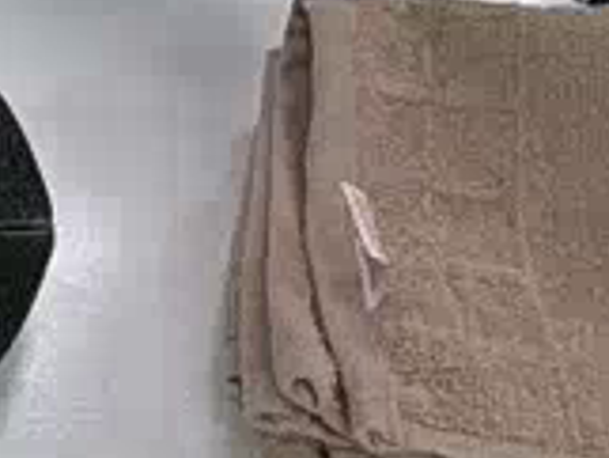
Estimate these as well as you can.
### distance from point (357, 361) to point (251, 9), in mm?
approx 250 millimetres

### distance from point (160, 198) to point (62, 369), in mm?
approx 77 millimetres

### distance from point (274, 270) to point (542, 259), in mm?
approx 84 millimetres

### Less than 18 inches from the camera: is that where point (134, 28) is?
yep

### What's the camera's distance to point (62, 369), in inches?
Approximately 7.8 inches.

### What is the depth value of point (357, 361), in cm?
Looks like 19.6 centimetres.

